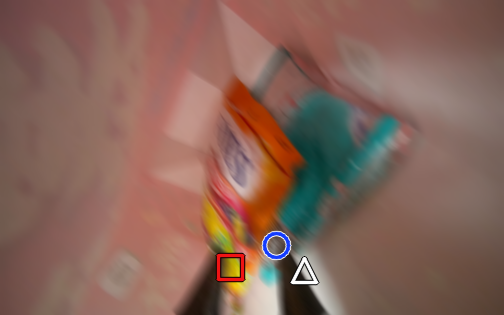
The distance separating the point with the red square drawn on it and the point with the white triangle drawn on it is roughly 2.5 inches.
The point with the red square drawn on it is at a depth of 5.5 inches.
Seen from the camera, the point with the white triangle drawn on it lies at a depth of 5.9 inches.
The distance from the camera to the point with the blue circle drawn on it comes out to 4.9 inches.
